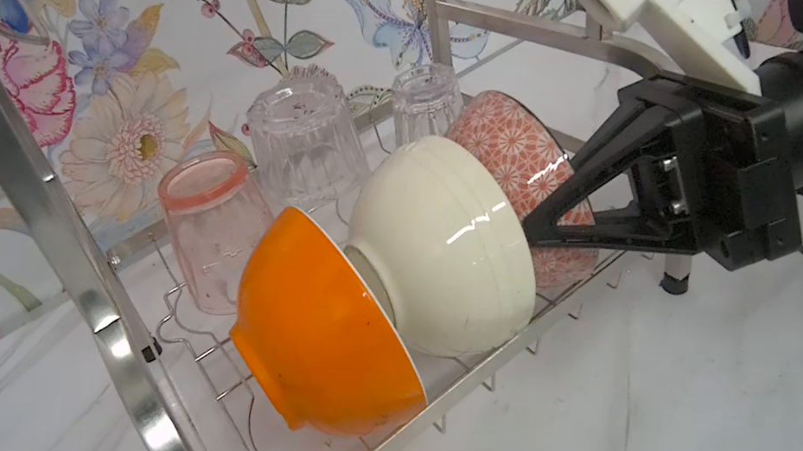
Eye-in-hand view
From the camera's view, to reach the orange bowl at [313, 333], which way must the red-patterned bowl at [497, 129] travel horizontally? left
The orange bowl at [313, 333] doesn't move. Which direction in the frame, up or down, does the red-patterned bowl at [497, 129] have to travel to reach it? down
